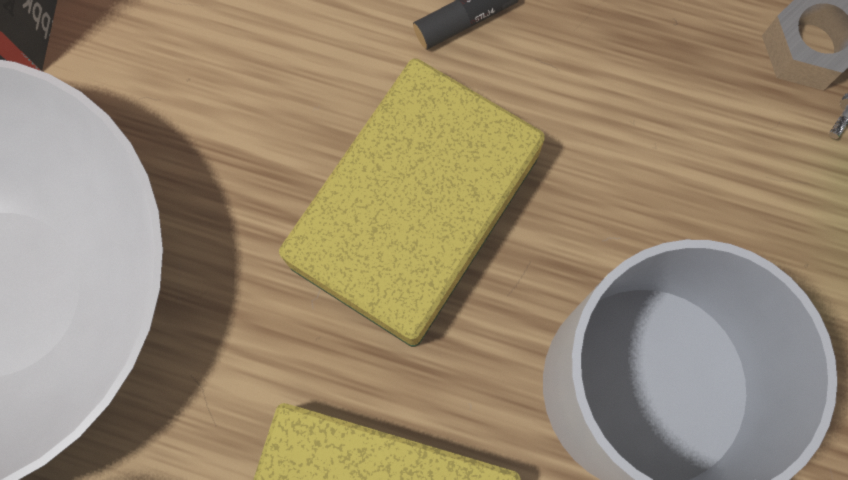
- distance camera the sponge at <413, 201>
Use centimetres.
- around 37.7 cm
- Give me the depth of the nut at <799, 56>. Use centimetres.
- around 40.1 cm
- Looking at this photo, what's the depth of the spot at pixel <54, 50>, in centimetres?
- around 42.9 cm
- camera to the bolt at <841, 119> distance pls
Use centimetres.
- around 40.8 cm
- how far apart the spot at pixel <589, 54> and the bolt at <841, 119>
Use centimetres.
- around 11.8 cm
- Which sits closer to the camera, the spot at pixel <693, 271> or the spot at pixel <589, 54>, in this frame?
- the spot at pixel <693, 271>
